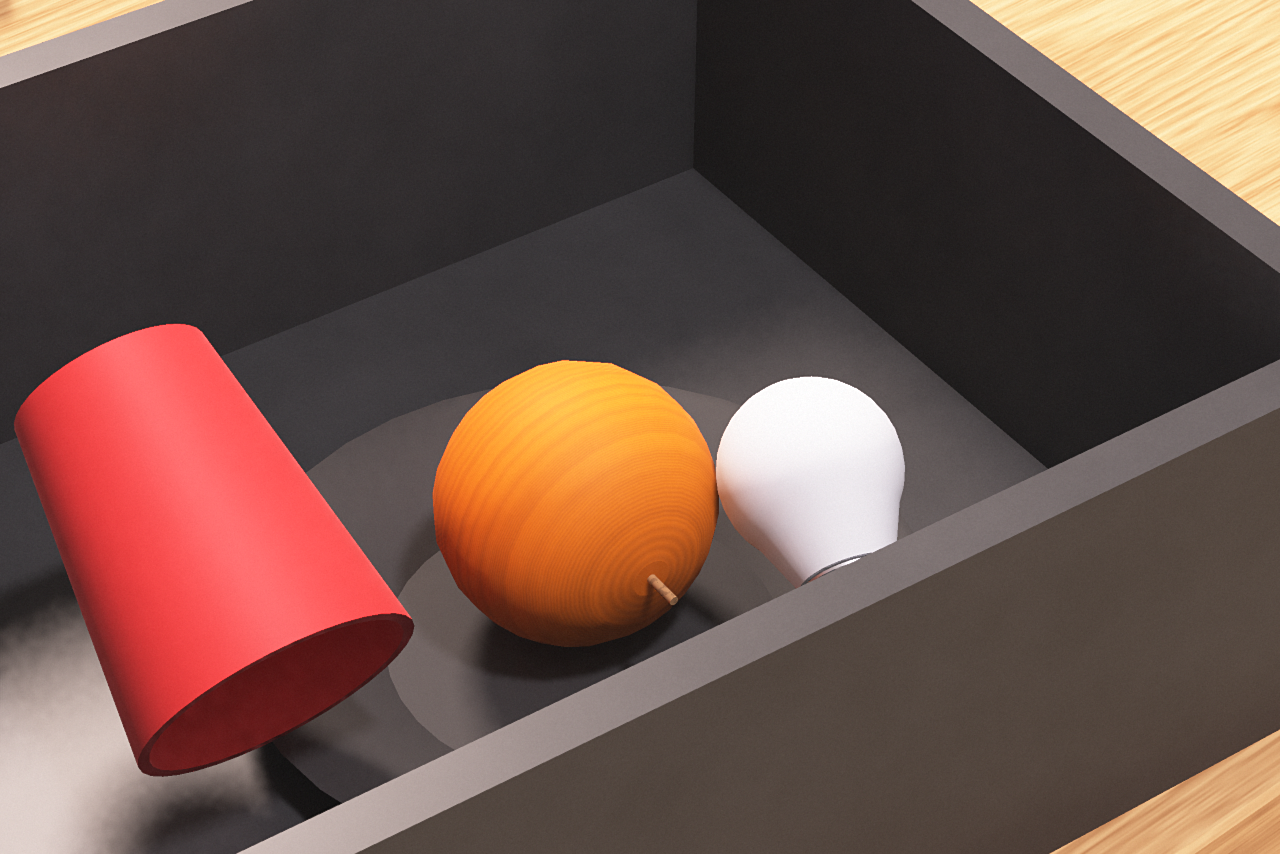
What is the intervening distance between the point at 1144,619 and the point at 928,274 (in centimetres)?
18.7

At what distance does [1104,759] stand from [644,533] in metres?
0.128

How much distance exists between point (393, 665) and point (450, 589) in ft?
0.107

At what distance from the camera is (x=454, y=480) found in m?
0.855

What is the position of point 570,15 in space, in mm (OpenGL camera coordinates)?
(-21, 122, -992)

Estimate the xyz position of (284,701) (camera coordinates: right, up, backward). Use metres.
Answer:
(-0.090, -0.069, -0.844)

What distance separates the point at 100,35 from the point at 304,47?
6.2 cm

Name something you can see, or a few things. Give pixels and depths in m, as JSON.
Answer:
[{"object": "cup", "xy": [199, 553], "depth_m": 0.787}]

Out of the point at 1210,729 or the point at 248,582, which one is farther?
the point at 1210,729

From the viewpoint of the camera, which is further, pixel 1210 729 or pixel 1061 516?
pixel 1210 729

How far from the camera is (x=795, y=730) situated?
74.7 centimetres

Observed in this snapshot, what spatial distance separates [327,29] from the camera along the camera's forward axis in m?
0.940

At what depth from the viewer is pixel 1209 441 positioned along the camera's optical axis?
2.560 ft

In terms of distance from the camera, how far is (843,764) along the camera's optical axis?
30.14 inches

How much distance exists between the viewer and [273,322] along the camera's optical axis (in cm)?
99.1

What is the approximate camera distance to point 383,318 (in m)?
1.000

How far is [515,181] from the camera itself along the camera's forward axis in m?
1.017

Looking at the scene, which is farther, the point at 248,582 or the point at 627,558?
the point at 627,558
